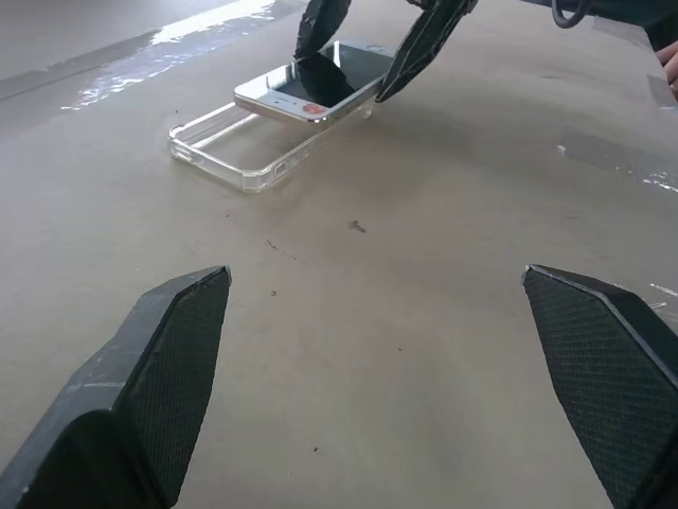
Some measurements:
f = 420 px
Query: The spot at pixel 324,434 or the spot at pixel 324,312, which one's closer?
Result: The spot at pixel 324,434 is in front.
Query: The spot at pixel 315,311 or the spot at pixel 635,127, which one's closer?
Result: The spot at pixel 315,311 is in front.
Query: The spot at pixel 309,99 or the spot at pixel 150,79, which one's closer?
Result: The spot at pixel 309,99 is in front.
